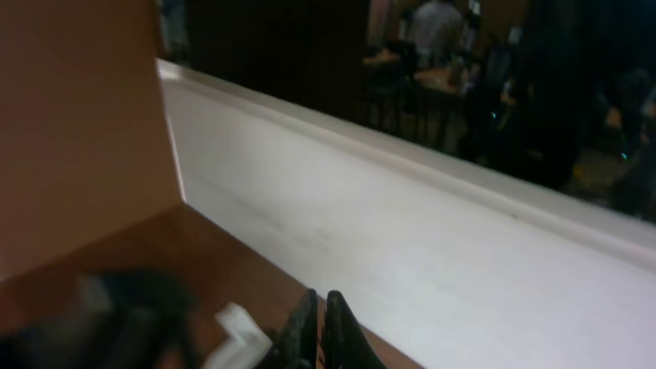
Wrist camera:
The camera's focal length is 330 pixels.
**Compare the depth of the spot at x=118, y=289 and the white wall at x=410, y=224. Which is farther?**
The white wall at x=410, y=224.

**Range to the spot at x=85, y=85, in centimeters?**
68.6 cm.

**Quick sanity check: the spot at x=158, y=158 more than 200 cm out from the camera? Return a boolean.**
False

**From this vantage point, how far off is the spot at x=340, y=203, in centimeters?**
58.9 cm.

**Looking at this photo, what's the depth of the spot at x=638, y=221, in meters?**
0.373 m.

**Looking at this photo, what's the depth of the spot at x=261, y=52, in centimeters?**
103.3 cm.

